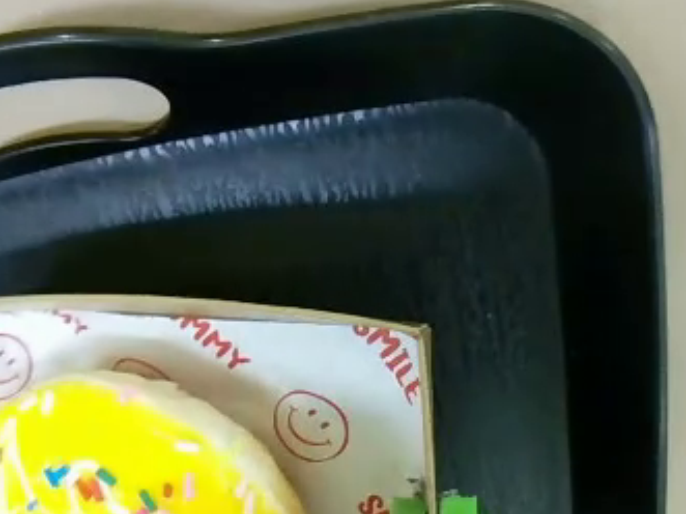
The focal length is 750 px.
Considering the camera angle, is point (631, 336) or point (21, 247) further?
point (21, 247)

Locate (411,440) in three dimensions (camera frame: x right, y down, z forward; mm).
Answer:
(14, 37, 149)

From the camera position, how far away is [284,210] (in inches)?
6.98

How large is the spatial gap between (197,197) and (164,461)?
0.06 m

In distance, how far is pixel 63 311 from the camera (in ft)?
0.53

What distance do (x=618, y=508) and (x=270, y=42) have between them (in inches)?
5.40

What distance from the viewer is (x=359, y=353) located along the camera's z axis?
14.8 centimetres

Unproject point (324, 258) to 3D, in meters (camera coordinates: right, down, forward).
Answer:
(-0.004, 0.000, 0.179)

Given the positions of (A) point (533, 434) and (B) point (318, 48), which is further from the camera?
(A) point (533, 434)

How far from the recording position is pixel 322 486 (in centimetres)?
15.5

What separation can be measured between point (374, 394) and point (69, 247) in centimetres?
9.0

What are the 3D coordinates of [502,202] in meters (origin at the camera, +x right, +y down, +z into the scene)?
(0.037, -0.013, 0.172)

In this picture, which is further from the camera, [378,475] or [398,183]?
[398,183]

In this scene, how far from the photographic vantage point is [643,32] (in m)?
0.16

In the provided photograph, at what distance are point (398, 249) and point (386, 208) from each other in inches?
0.41

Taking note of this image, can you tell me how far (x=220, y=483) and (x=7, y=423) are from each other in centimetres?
5.3

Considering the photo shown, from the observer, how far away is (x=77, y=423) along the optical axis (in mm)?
154

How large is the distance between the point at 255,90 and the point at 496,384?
0.09 m

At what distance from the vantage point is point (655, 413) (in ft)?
0.51

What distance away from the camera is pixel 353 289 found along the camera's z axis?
7.09 inches

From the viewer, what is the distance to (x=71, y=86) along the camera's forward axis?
0.17m
